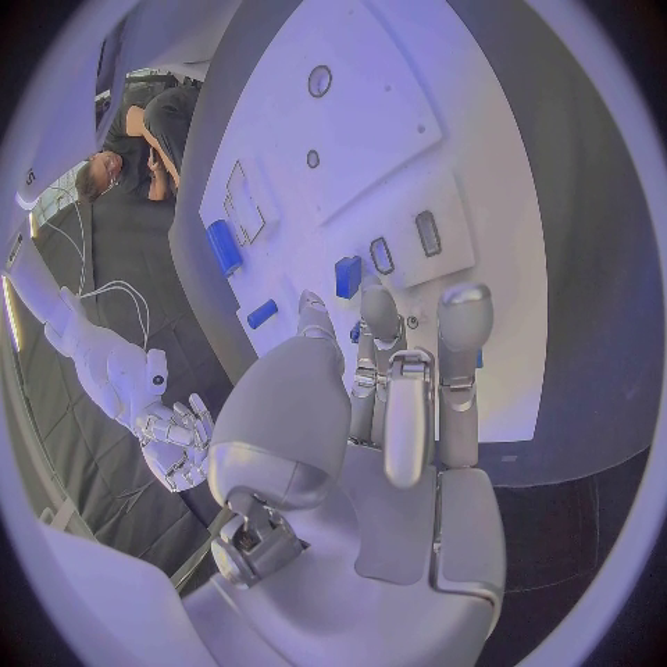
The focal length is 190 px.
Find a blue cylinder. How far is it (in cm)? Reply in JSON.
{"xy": [221, 236], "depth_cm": 22.4}
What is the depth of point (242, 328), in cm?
35.6
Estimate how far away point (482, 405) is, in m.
0.142
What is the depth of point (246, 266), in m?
0.254
